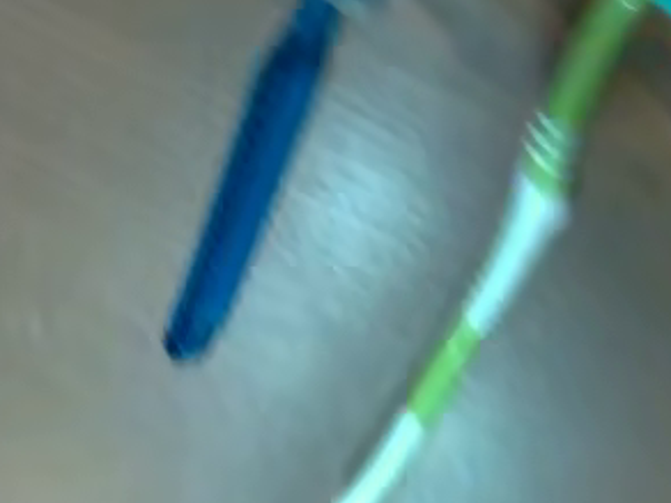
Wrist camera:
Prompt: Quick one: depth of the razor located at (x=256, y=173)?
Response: 177 mm.

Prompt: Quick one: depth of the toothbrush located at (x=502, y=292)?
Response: 164 mm.

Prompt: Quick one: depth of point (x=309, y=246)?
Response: 184 mm.

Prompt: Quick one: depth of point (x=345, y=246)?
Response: 181 mm.

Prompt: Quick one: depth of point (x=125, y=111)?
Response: 181 mm.

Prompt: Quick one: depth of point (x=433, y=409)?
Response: 189 mm.

